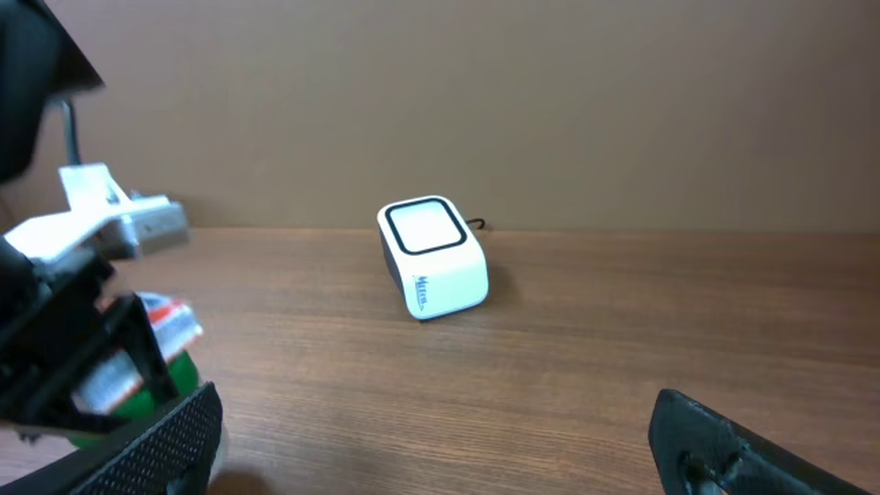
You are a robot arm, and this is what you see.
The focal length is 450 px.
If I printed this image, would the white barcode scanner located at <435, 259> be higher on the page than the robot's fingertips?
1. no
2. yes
2. yes

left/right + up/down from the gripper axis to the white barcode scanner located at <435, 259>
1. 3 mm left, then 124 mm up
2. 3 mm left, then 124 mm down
2. 3 mm left, then 124 mm down

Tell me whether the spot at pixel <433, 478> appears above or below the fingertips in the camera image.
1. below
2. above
1. below

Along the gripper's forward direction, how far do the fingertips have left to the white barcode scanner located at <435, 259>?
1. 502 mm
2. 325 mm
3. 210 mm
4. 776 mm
2. 325 mm

